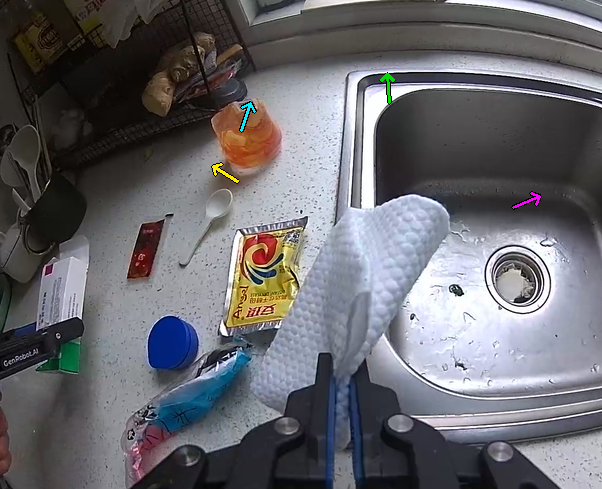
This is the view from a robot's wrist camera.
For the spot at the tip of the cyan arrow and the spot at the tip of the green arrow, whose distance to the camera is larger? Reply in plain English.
The spot at the tip of the green arrow is the farther one.
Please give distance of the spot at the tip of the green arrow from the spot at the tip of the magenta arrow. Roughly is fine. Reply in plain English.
I get 0.30 meters.
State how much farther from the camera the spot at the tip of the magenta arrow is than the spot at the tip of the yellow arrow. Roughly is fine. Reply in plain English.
Around 0.05 meters, I think.
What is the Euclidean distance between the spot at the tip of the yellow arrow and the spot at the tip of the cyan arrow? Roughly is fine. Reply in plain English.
Roughly 0.08 meters.
